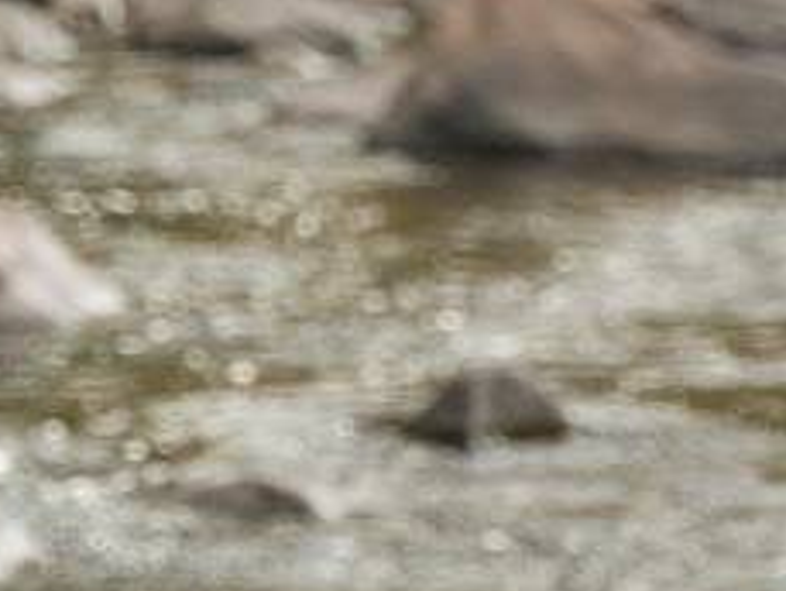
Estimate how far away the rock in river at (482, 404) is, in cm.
840.6
